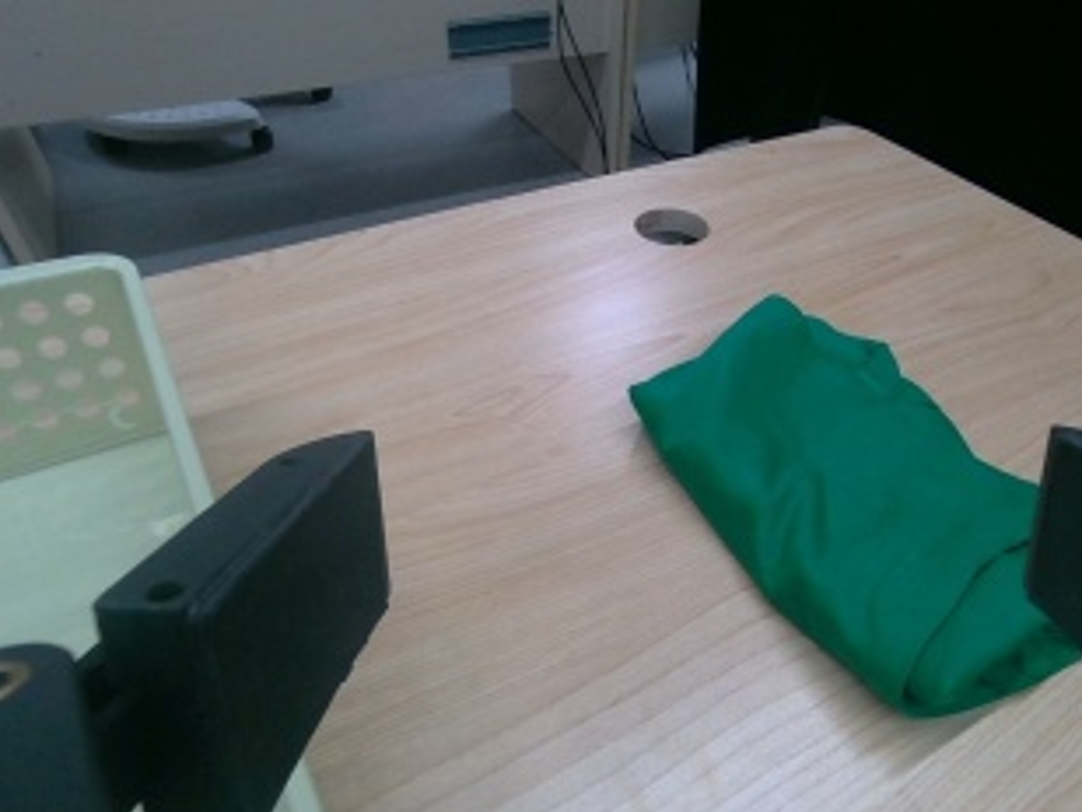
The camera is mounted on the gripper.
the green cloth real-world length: 184 millimeters.
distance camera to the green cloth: 315 millimeters.
